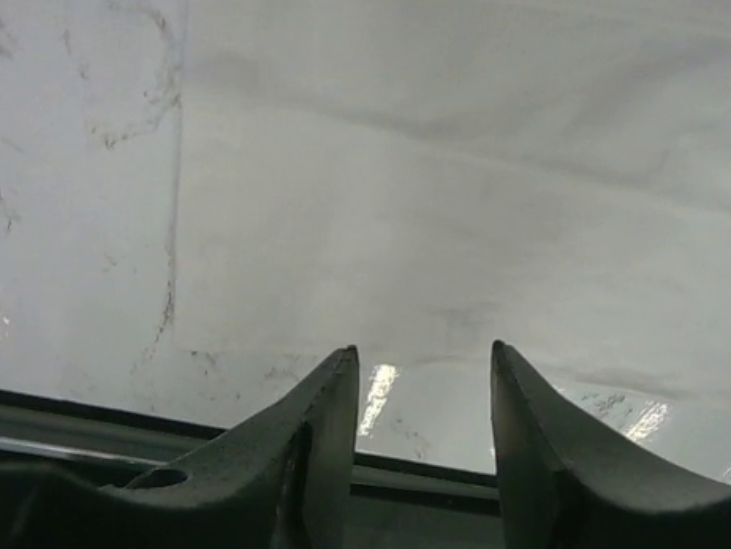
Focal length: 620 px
In camera coordinates, the surface at 665,98 has a depth of 0.204 m.
The surface at 151,269 has a depth from the camera of 0.260 m.
Taking depth into account, the surface at 401,386 and the surface at 665,98 are 0.174 m apart.
